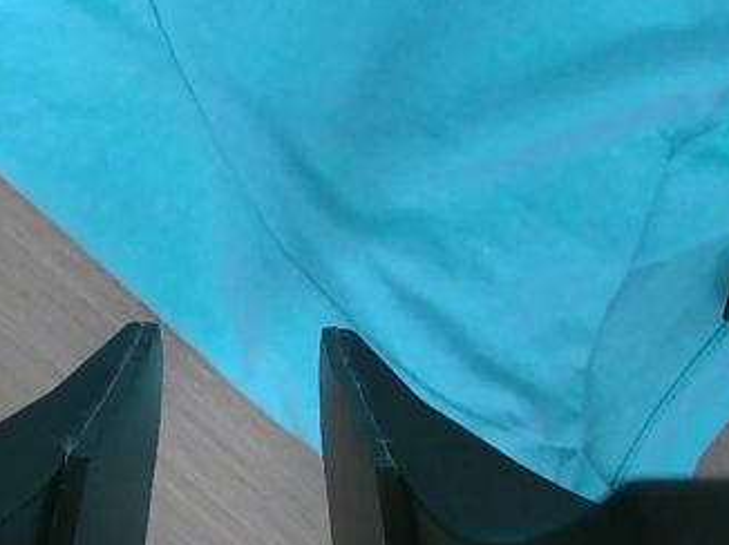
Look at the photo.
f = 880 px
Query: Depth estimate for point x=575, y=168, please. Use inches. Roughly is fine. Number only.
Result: 10
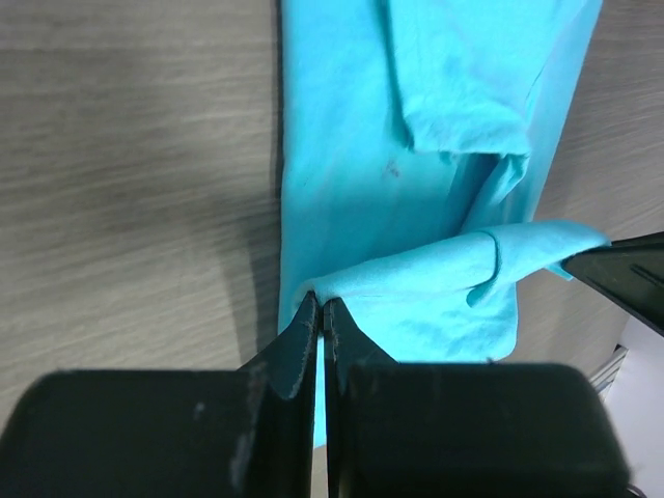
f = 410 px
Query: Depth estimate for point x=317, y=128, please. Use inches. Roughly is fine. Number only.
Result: 7
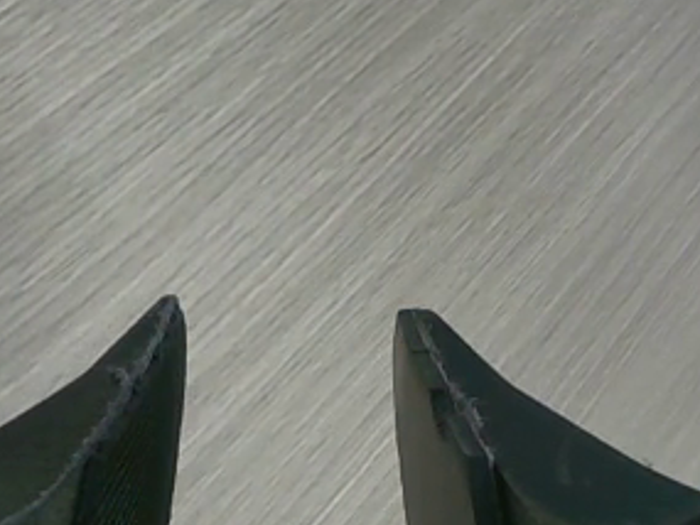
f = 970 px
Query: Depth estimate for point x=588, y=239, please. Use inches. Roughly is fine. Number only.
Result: 13
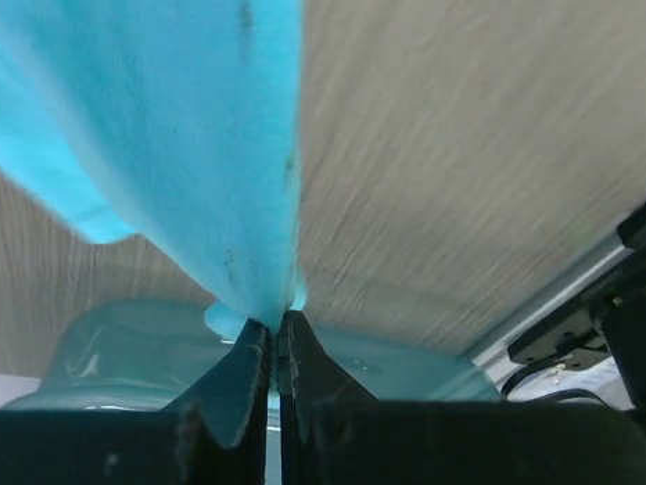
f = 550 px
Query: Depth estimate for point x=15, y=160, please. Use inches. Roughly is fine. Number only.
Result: 9
